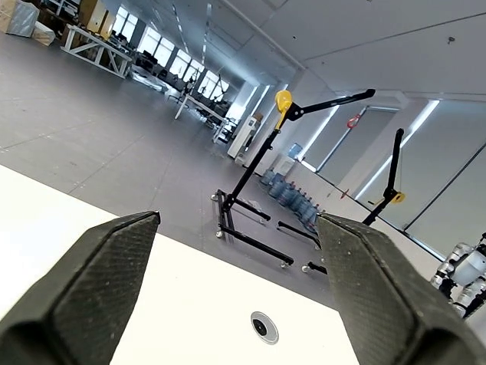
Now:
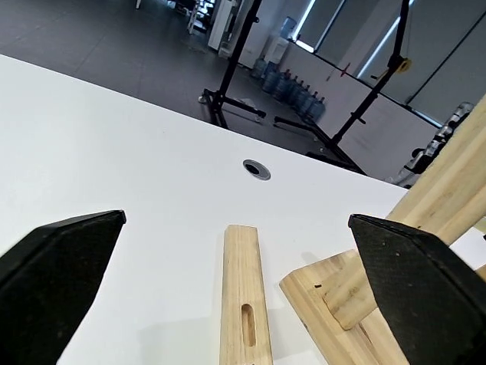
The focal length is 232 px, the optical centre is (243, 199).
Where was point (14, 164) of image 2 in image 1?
hidden
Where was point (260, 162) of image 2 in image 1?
[268, 316]
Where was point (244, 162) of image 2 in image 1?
[252, 316]
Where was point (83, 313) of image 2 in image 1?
on the gripper
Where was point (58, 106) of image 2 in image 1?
hidden
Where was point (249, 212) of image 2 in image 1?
out of view
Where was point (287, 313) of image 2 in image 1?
out of view
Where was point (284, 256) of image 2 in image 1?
out of view
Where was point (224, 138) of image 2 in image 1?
[234, 281]
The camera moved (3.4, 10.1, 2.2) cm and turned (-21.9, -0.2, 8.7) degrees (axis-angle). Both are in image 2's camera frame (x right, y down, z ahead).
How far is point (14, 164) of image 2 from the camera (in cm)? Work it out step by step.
In image 1: hidden, so can't triangulate
Depth by eye ≈ 22.3 cm
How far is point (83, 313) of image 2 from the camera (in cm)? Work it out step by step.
In image 1: it moves with the camera, so can't triangulate
Depth by eye ≈ 7.3 cm
